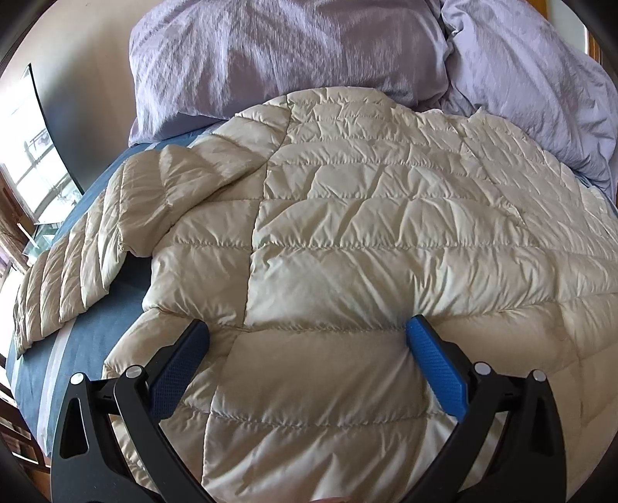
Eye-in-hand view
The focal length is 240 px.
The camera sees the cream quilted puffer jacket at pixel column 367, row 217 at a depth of 0.135 metres.
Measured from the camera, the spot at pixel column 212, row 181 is 0.167 metres away.
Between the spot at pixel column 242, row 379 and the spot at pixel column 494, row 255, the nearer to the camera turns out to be the spot at pixel column 242, row 379.
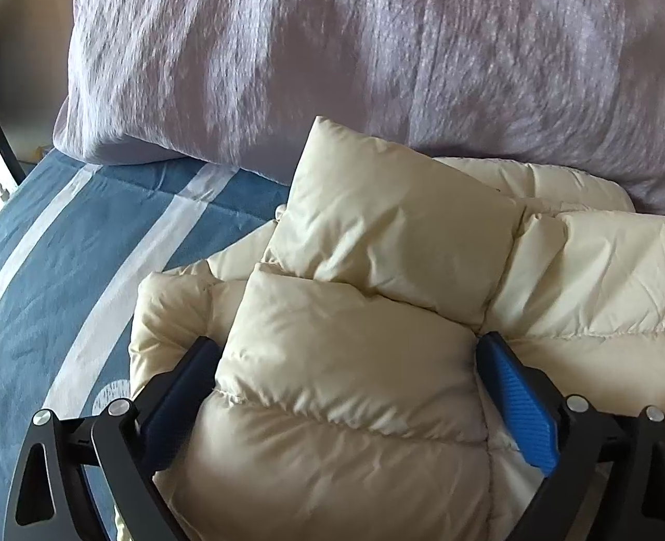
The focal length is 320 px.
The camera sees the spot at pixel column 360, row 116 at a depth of 0.136 metres.
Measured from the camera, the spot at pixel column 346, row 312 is 0.086 metres away.
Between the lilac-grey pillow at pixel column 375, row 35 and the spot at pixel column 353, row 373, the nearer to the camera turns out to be the spot at pixel column 353, row 373.
